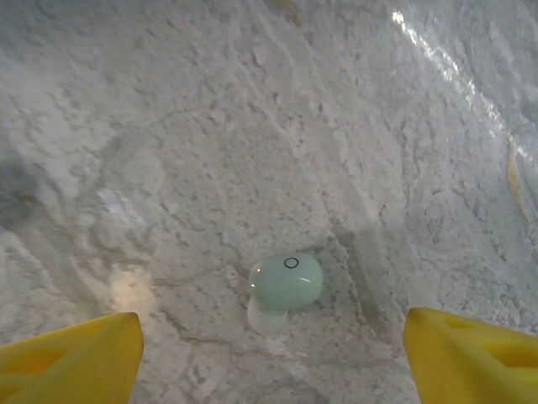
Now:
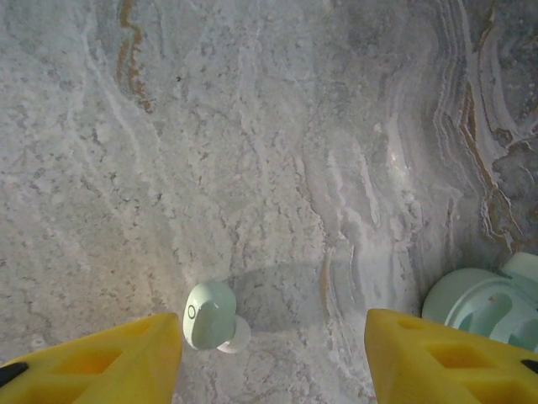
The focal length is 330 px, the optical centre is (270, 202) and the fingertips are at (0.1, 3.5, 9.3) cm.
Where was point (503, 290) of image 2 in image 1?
out of view
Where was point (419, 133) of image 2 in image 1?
out of view
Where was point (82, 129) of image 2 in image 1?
[243, 55]
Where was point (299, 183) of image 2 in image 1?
[461, 65]
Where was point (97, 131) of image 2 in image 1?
[256, 54]
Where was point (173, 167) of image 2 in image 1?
[328, 75]
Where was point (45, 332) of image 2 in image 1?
[237, 263]
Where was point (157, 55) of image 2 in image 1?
out of view
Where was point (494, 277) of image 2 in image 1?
out of view
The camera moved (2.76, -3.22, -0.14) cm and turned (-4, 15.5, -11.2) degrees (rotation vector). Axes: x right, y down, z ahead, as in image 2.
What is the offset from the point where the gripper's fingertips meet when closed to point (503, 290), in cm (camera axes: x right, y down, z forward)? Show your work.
Match in image 1: out of view, so can't triangulate
Estimated depth ~ 12.2 cm
Right of the camera ~ 8.8 cm
Down from the camera ~ 3.3 cm
From the fingertips = (right, down, depth) - fingertips = (8.8, 3.3, 12.2) - (0.1, 3.5, 9.3) = (8.7, -0.2, 2.9) cm
Is that point where the fingertips would close? no
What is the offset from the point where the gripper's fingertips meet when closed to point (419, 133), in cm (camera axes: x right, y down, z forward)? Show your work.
Match in image 1: out of view, so can't triangulate
Estimated depth ~ 11.7 cm
Right of the camera = (x - centre x) * depth / focal length = (419 - 270) * 11.7 / 330 = 5.3 cm
Down from the camera = (y - centre y) * depth / focal length = (133 - 202) * 11.7 / 330 = -2.4 cm
From the fingertips = (right, down, depth) - fingertips = (5.3, -2.4, 11.7) - (0.1, 3.5, 9.3) = (5.2, -5.9, 2.4) cm
Is that point where the fingertips would close? no
